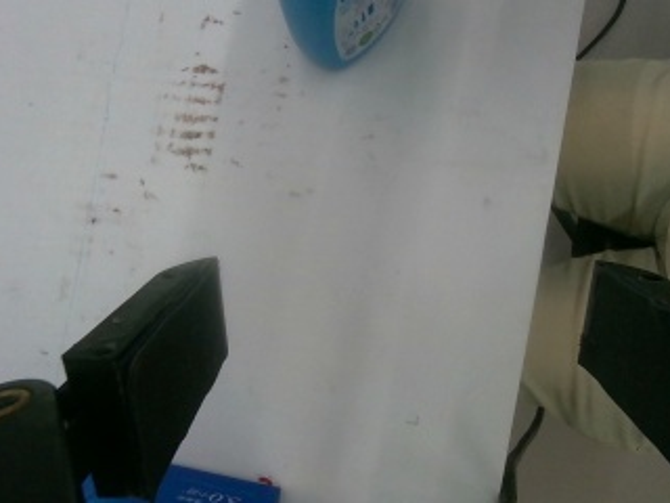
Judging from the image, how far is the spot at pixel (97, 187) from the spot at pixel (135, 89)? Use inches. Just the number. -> 2.8
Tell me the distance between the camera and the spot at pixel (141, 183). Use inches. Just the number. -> 12.3
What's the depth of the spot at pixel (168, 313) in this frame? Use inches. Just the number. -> 3.0
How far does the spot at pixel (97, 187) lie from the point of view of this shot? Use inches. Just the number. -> 12.4
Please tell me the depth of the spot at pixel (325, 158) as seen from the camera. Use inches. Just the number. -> 11.8
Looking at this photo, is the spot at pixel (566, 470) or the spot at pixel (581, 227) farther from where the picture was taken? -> spot at pixel (566, 470)
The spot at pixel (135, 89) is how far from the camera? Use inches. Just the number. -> 12.4
